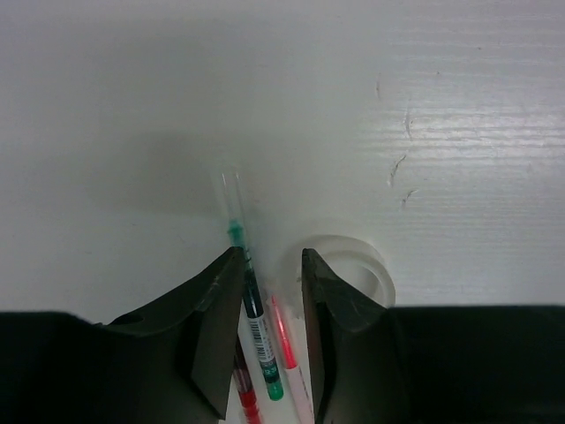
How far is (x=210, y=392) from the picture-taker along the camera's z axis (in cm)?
8.5

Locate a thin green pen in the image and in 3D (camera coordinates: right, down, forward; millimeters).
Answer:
(253,305), at (-17, 49, 191)

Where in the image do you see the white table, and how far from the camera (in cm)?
[132, 132], 17.7 cm

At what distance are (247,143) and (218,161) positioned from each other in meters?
0.018

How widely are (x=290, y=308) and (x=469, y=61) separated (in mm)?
151

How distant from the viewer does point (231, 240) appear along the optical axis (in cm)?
18.5

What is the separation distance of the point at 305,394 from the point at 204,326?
0.523 ft

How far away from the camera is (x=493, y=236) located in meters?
0.173

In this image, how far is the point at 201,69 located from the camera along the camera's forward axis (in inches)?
6.47

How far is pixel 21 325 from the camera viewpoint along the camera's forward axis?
34 mm

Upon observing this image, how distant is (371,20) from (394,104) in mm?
38

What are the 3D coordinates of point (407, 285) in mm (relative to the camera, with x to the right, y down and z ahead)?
(66, 37, 186)

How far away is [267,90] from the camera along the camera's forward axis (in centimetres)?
16.4

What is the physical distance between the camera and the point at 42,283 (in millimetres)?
210

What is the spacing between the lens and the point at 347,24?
0.500 feet

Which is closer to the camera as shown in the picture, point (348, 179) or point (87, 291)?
point (348, 179)

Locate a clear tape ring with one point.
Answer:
[364,275]

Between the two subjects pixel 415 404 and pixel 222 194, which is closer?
pixel 415 404

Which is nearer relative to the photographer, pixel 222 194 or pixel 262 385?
pixel 222 194

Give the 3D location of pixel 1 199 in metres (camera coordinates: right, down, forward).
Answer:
(-0.163, -0.010, 0.195)
